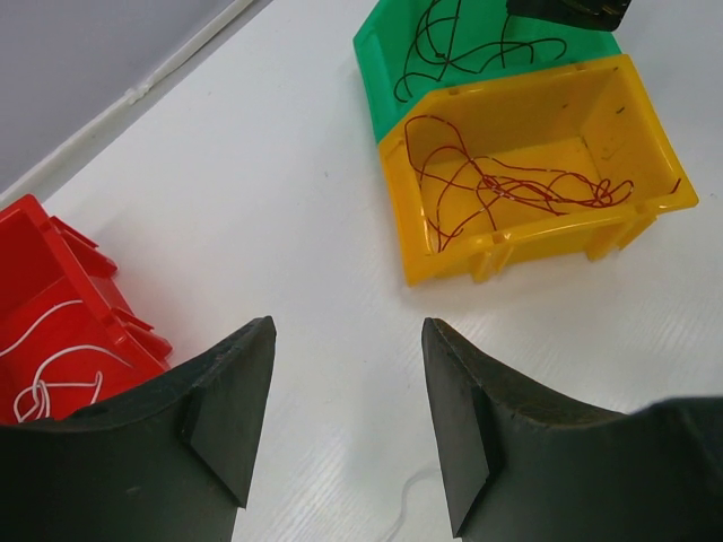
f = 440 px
Operator: Which is nearer the fingertip pads, the yellow bin @ [550, 163] or the green plastic bin @ [404, 36]?
Robot: The yellow bin
